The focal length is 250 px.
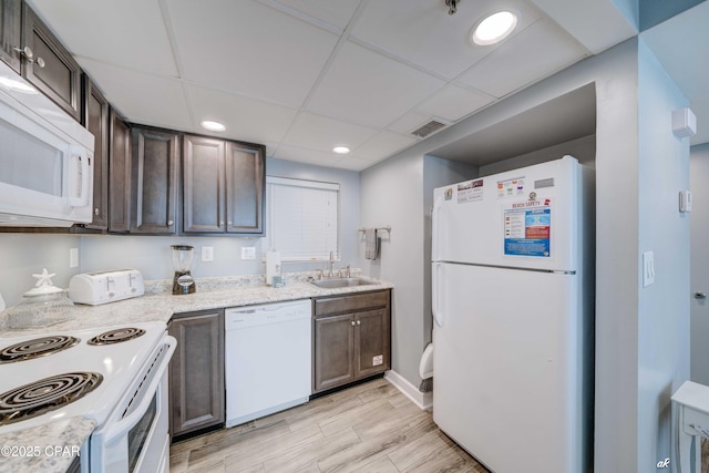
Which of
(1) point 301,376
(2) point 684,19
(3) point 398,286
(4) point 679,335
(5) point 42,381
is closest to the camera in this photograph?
(5) point 42,381

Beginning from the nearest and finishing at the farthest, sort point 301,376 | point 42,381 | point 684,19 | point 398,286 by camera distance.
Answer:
point 42,381 → point 684,19 → point 301,376 → point 398,286

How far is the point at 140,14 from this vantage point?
0.99 m

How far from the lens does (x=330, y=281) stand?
9.31 ft

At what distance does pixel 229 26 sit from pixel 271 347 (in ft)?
6.48

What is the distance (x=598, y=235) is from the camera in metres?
1.20

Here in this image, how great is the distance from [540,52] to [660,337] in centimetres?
150

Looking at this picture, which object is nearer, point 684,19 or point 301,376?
point 684,19

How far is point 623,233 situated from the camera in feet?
3.69

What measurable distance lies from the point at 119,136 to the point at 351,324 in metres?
2.26

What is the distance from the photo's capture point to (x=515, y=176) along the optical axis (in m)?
1.37

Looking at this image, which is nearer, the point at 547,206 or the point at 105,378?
the point at 105,378

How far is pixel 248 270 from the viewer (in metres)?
2.57

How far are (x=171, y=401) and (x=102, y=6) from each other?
2098mm

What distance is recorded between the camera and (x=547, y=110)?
1457mm

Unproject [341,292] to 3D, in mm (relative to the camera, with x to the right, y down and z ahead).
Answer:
(-114, 504, 2262)

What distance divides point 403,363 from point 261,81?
248 centimetres

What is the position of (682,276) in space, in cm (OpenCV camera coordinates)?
(190, 23, 147)

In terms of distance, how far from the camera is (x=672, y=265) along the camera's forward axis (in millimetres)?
1362

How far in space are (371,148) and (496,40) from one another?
138 cm

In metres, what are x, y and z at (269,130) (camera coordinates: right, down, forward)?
(-0.67, -0.85, 2.02)

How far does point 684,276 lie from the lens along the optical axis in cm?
148

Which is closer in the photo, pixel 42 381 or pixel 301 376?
pixel 42 381
